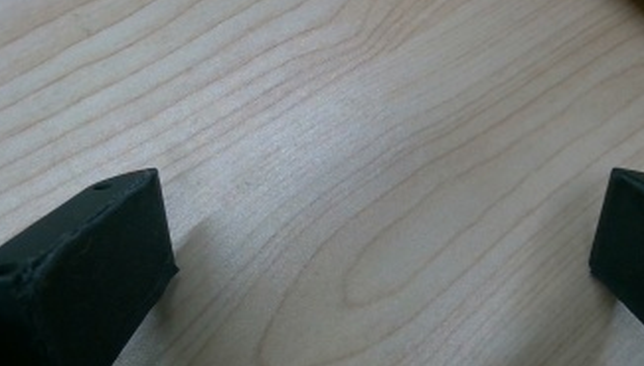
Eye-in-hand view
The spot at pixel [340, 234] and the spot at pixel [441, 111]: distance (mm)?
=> 42 mm
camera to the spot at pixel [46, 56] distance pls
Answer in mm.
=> 122 mm
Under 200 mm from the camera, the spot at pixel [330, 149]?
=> yep
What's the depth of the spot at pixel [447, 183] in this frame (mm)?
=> 104 mm
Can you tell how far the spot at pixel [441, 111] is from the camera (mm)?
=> 112 mm
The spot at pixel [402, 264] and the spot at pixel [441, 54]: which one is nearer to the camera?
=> the spot at pixel [402, 264]
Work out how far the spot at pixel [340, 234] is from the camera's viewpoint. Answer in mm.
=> 101 mm
